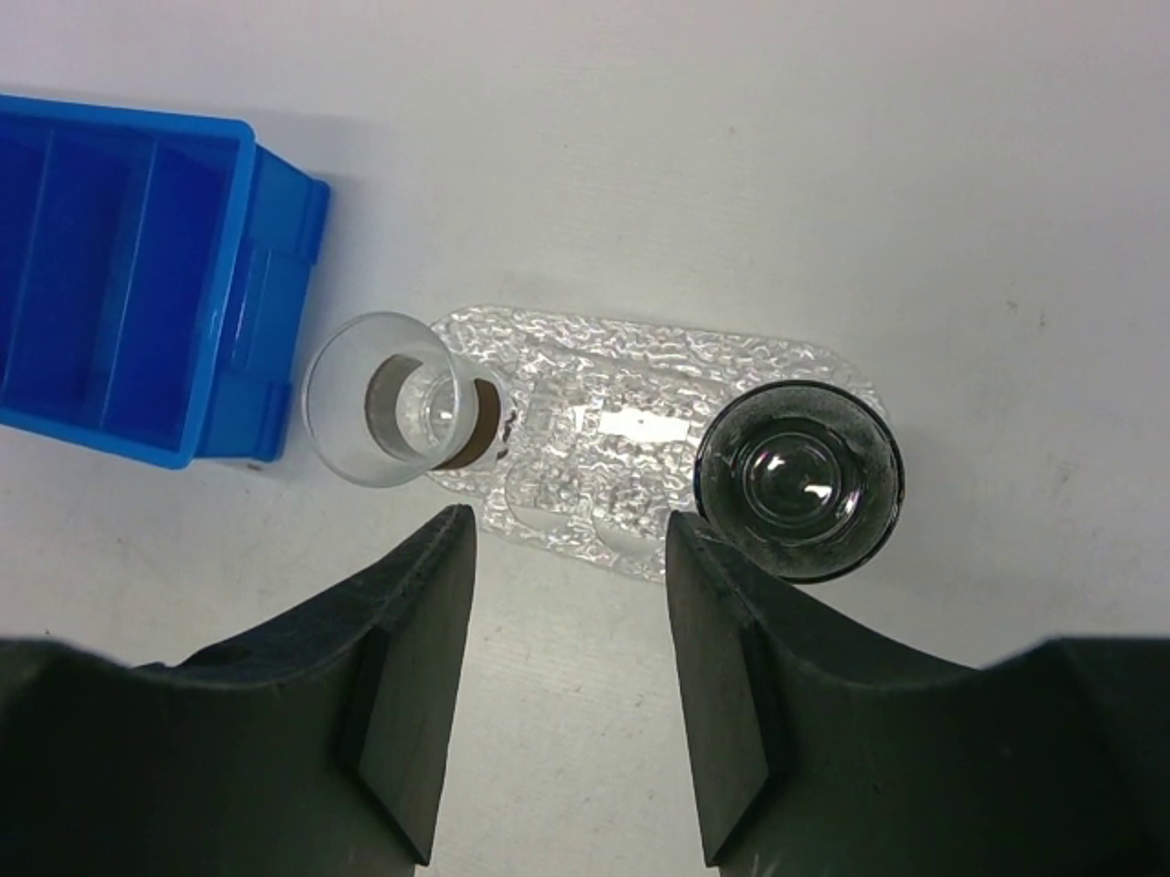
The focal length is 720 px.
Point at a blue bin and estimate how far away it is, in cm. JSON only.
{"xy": [159, 238], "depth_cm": 45.4}
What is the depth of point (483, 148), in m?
0.451
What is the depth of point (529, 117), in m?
0.444
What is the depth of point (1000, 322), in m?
0.375
